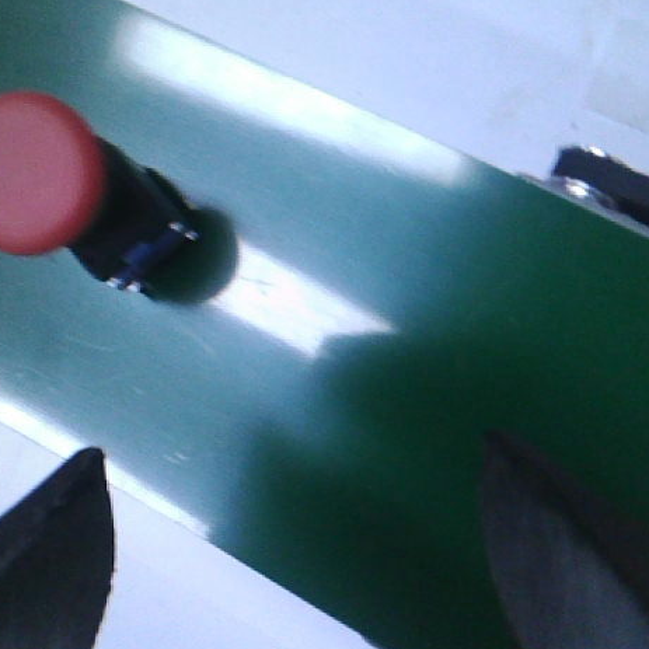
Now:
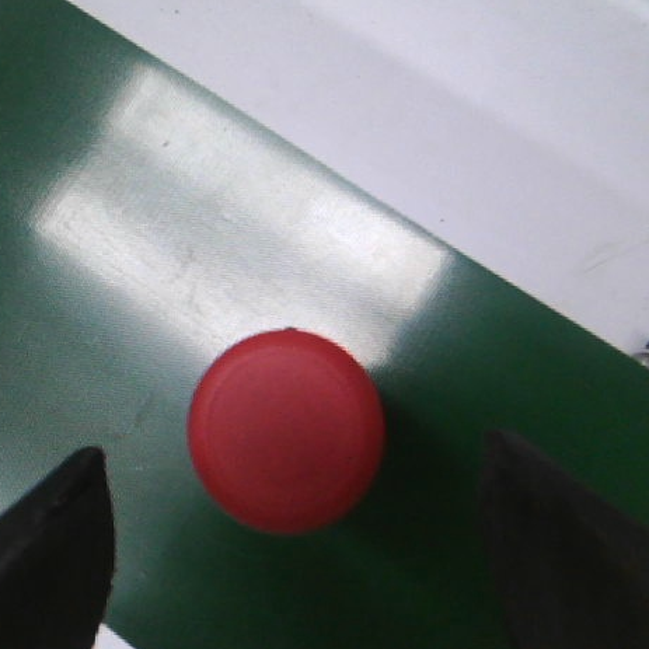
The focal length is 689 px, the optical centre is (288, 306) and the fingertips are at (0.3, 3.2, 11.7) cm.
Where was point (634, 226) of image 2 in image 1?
[540, 68]
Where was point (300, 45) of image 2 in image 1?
out of view
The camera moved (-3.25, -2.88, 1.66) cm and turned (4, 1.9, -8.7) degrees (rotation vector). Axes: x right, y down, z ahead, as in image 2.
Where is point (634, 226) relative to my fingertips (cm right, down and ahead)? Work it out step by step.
Match in image 1: (540, 68)
Lens distortion: small
Corrected for the turn = (540, 68) rotated by (-4, -1.9, 8.7) degrees = (538, 160)
Parallax in x = 538 - 634 = -96 px
Pixels from centre = 538 - 288 = 250 px
Depth = (focal length · move right - pixels from centre · move ahead) / parallax = (689 · (-3.25) - 250 · 1.66) / (-96) = (-2239.25 - 415) / (-96) = -2654.25 / (-96) = 27.6 cm
Right of the camera = (x - centre x) · depth / focal length = (634 - 288) · 27.6 / 689 = 13.9 cm
Down from the camera = (y - centre y) · depth / focal length = (226 - 306) · 27.6 / 689 = -3.2 cm
From the fingertips = (right, down, depth) - fingertips = (13.9, -3.2, 27.6) - (0.3, 3.2, 11.7) = (13.6, -6.4, 15.9) cm
Between the fingers? no
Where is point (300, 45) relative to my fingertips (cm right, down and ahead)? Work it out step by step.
Match in image 1: out of view, so can't triangulate
Estimated depth ≈ 29.8 cm
Right of the camera = (x - centre x) · depth / focal length = (300 - 288) · 29.8 / 689 = 0.5 cm
Down from the camera = (y - centre y) · depth / focal length = (45 - 306) · 29.8 / 689 = -11.3 cm
From the fingertips = (right, down, depth) - fingertips = (0.5, -11.3, 29.8) - (0.3, 3.2, 11.7) = (0.2, -14.5, 18.1) cm
Between the fingers? no
